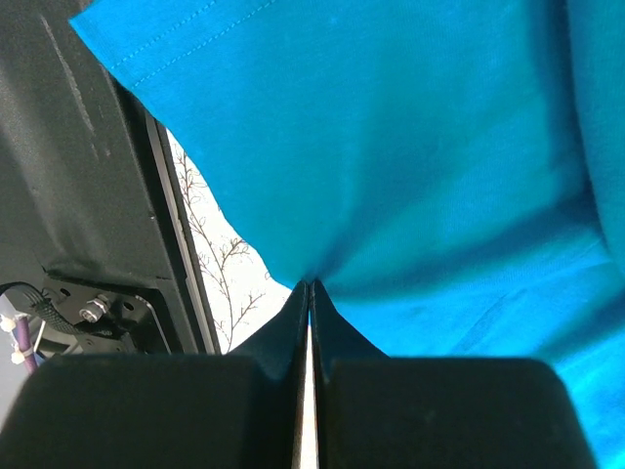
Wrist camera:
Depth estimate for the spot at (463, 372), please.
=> approx. 3 cm
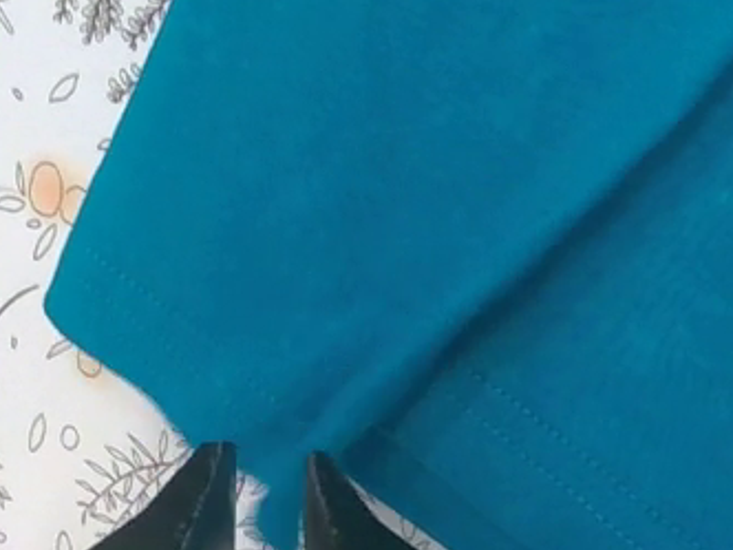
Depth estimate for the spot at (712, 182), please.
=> approx. 15 cm
